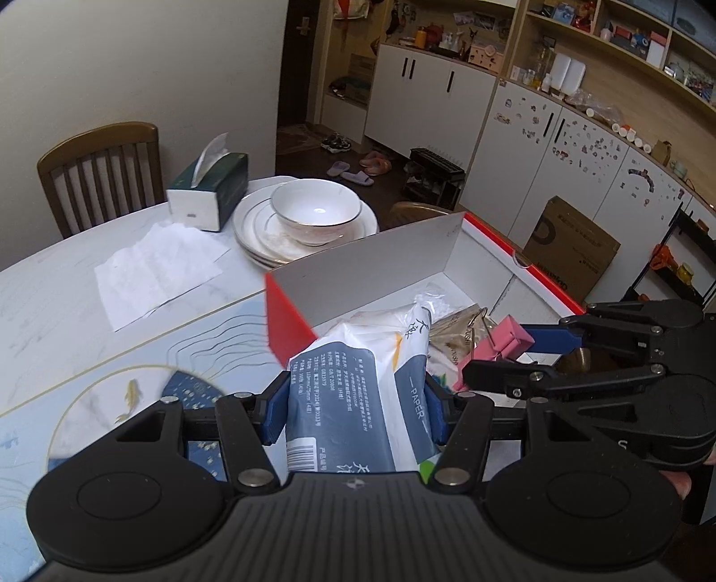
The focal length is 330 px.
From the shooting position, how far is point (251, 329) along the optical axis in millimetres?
373

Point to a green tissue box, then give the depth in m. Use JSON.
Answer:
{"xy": [207, 190], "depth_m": 0.431}

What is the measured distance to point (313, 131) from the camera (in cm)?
285.1

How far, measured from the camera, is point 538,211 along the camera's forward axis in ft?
5.396

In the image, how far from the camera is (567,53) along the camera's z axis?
1.270 metres

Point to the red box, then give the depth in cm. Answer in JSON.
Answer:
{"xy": [286, 320], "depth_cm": 27.9}

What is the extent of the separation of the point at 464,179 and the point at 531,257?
0.690 meters

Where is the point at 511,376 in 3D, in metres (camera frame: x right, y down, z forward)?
(0.078, 0.039, 0.151)

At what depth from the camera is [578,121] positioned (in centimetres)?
124.6

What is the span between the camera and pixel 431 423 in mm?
117

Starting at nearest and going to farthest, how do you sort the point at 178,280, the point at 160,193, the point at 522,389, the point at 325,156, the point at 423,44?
the point at 522,389 → the point at 178,280 → the point at 160,193 → the point at 423,44 → the point at 325,156

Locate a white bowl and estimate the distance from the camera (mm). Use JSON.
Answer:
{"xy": [316, 214], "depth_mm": 447}

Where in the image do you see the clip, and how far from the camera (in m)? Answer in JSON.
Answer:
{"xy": [504, 343], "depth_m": 0.177}

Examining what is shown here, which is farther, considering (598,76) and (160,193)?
(598,76)

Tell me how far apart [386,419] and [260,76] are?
4.252ft

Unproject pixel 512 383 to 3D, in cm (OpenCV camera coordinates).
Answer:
(7.8, 4.2, 15.0)

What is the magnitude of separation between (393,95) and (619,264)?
72.94 inches

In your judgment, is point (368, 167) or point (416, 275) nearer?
point (416, 275)

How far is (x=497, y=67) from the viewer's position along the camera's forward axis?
5.013ft

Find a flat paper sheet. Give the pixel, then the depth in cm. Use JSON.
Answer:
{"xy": [156, 272], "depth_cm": 40.2}

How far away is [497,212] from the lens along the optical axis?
6.149 ft

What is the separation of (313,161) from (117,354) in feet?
7.819

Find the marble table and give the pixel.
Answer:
[58, 286]
